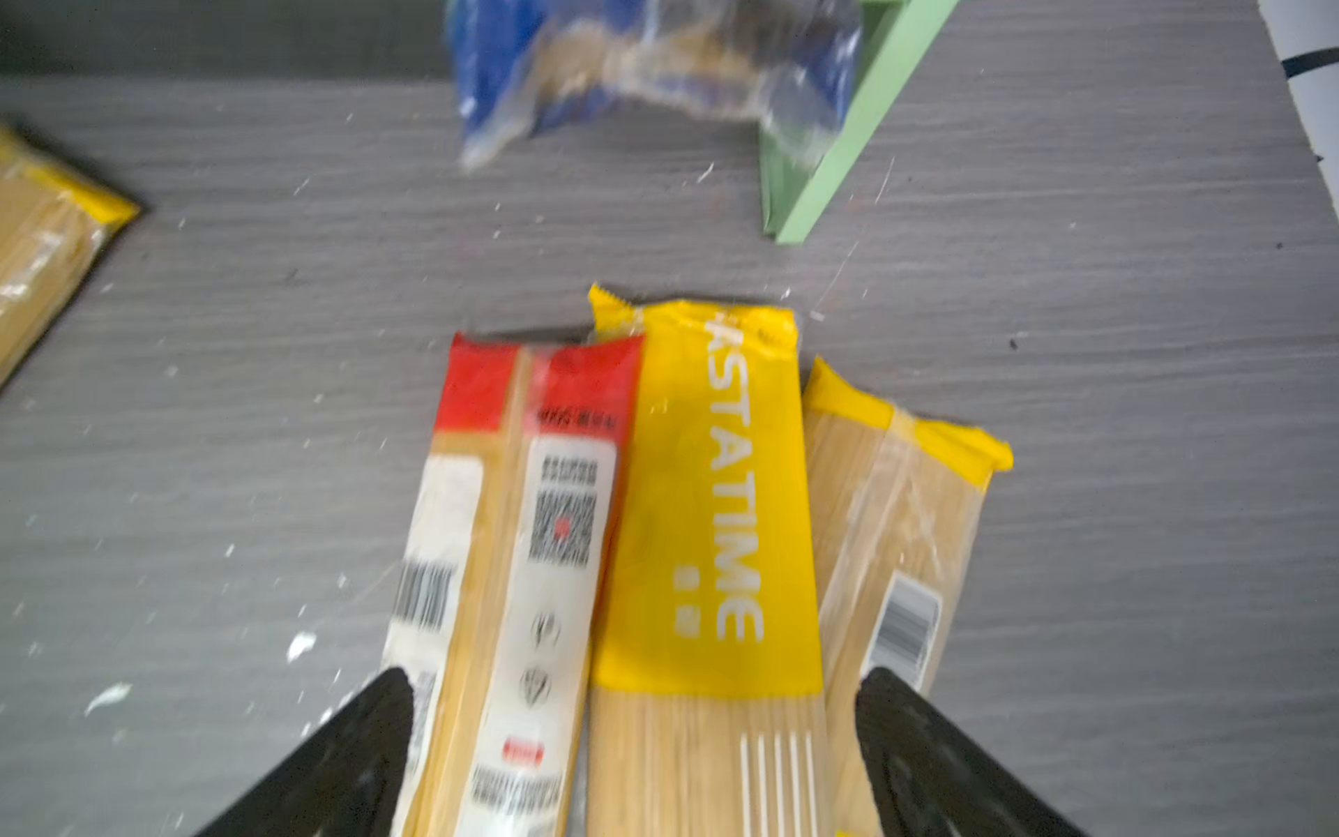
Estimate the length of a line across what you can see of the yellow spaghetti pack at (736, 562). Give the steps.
Real span ≈ 7.2 cm
Endpoints: (611, 562), (812, 562)
Apparent span = 812 - 611 = 201 px
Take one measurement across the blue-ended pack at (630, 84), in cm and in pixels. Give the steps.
Real span ≈ 7.6 cm
Endpoints: (457, 84), (853, 84)
Apparent span = 853 - 457 = 396 px
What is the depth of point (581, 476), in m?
0.168
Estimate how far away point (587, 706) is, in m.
0.167
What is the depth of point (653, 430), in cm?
18.0
